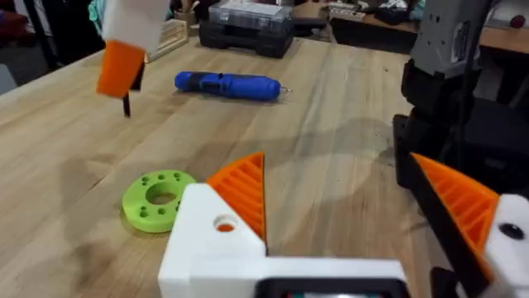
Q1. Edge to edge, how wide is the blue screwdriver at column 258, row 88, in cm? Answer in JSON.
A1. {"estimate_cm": 4.2}

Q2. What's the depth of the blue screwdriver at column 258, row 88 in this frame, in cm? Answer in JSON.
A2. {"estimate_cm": 56.8}

